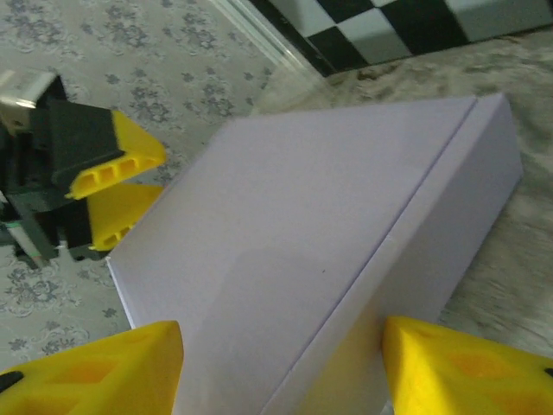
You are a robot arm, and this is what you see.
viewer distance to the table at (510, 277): 0.113 metres.
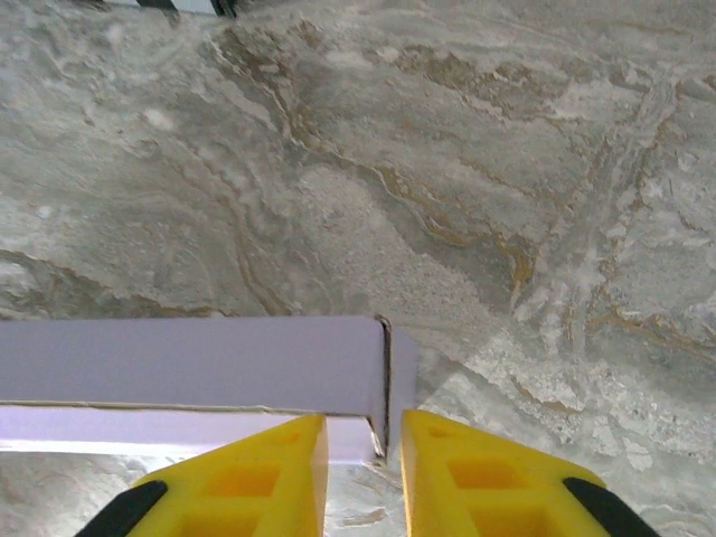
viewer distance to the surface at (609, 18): 0.304 metres.
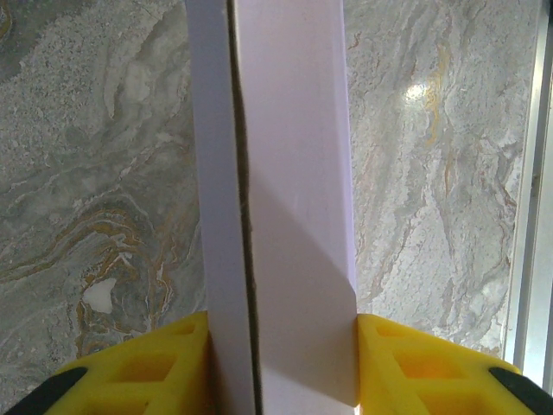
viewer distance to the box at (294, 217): 0.076 metres.
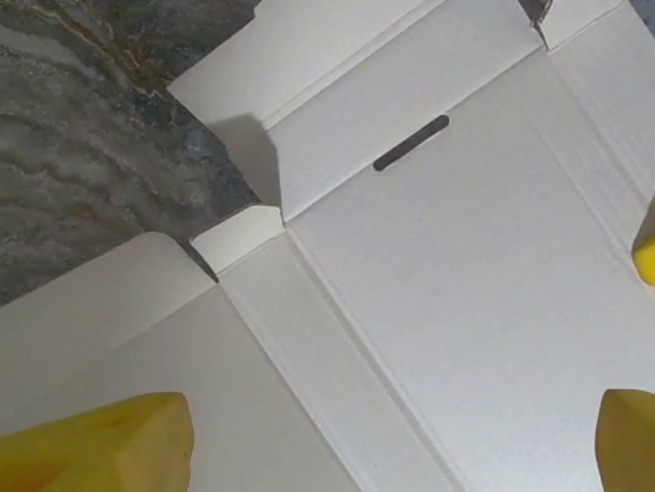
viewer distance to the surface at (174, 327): 0.256 metres.
